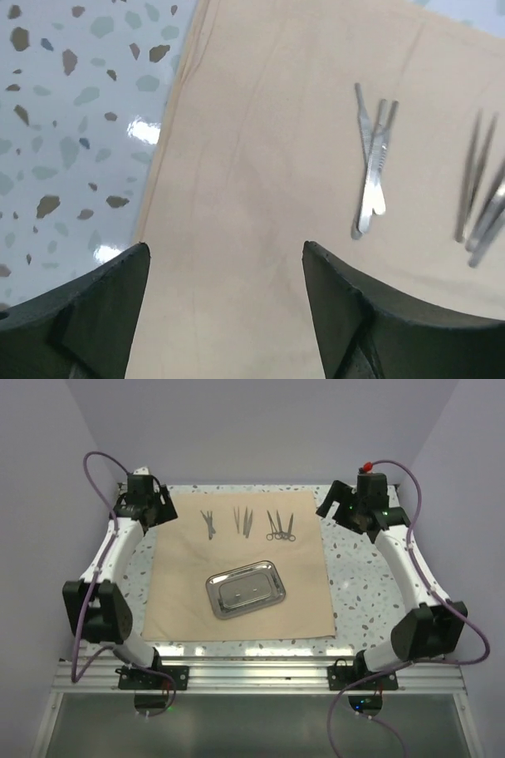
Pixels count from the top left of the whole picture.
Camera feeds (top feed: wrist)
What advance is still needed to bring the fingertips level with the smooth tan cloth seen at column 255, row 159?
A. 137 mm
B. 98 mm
A
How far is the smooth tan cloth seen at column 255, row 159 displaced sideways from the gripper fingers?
19 mm to the right
